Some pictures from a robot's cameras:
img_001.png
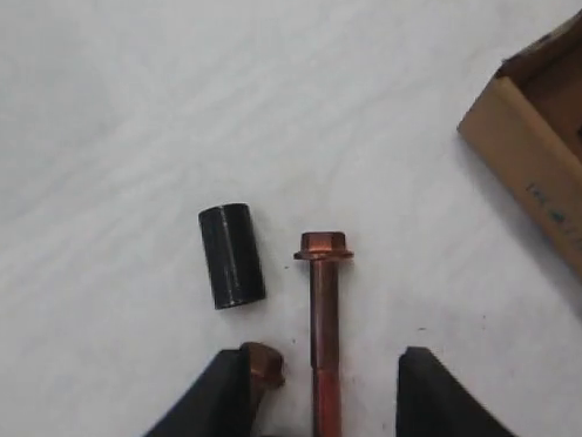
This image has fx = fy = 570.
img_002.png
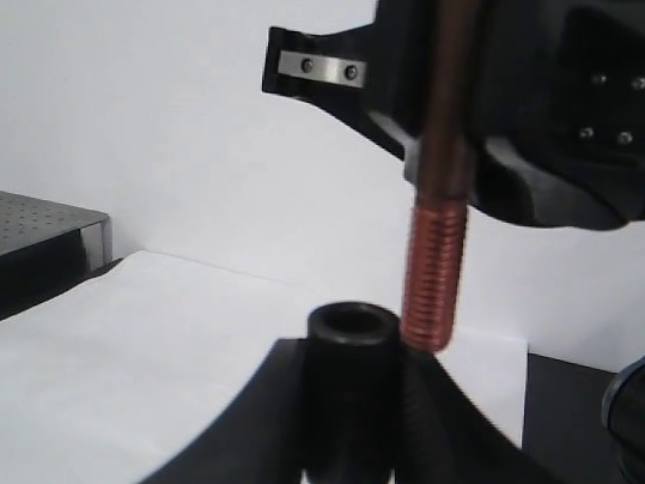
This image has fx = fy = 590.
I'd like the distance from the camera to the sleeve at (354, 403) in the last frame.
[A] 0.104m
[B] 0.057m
A
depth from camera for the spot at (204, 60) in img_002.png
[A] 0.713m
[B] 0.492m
A
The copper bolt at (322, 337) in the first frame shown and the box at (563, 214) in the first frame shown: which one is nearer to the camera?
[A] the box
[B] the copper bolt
A
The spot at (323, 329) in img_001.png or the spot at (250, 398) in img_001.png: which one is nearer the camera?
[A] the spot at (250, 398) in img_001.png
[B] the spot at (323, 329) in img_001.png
A
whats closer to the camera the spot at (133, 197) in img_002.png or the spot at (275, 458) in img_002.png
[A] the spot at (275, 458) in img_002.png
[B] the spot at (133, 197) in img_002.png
A
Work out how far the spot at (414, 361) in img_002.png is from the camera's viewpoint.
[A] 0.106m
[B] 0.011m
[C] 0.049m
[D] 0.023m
A
